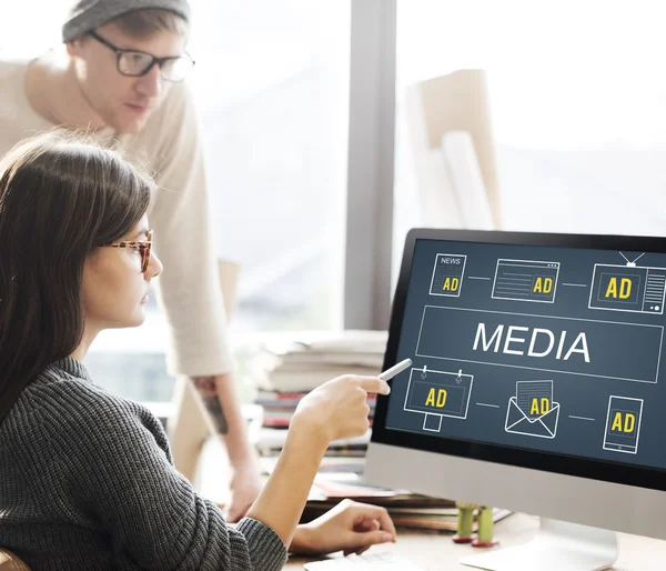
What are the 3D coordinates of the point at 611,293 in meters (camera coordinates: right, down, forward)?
(0.40, 0.01, 1.27)

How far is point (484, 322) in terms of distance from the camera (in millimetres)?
1355

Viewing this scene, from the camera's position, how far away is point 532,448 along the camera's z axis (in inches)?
49.4

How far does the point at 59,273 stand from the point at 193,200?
0.77m

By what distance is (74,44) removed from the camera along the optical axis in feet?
5.18

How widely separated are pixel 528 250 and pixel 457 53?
85cm

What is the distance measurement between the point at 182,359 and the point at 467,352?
0.69 m

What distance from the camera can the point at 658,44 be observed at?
1.74 m

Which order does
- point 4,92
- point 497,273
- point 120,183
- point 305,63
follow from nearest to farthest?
1. point 120,183
2. point 497,273
3. point 4,92
4. point 305,63

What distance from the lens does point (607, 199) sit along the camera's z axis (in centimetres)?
185

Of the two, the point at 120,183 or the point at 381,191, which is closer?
the point at 120,183

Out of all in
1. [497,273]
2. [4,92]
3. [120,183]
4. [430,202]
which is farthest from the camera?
[430,202]

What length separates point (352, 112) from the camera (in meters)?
2.23

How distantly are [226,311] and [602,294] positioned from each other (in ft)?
3.02

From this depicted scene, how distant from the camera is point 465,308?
138 cm

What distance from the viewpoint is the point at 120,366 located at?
7.83ft

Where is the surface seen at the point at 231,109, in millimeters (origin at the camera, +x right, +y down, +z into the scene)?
(-268, -465, 2312)

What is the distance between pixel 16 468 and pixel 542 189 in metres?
1.31

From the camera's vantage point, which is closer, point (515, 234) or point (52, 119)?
point (515, 234)

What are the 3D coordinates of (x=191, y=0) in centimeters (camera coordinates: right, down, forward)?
(-36, -73, 224)

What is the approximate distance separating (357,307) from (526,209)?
0.53 meters

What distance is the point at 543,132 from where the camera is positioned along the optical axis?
1927mm

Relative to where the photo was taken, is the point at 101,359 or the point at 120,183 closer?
the point at 120,183
